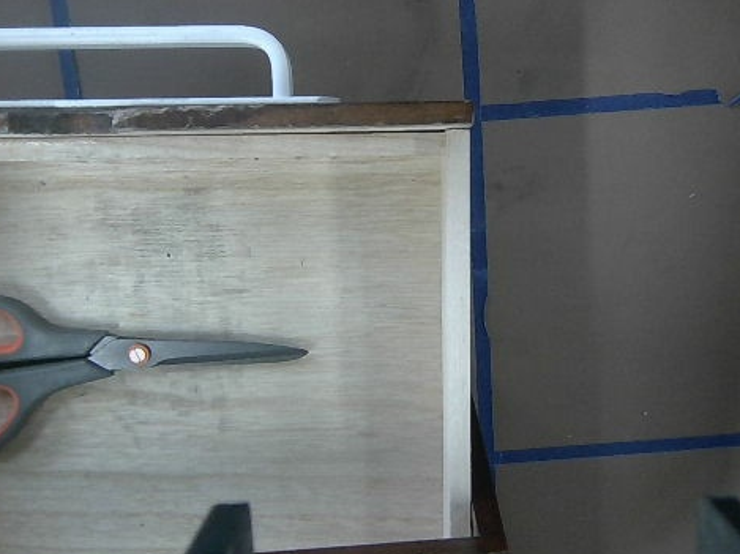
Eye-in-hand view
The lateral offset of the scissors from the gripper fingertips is 0.206m left.
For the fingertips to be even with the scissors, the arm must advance 0.191m.
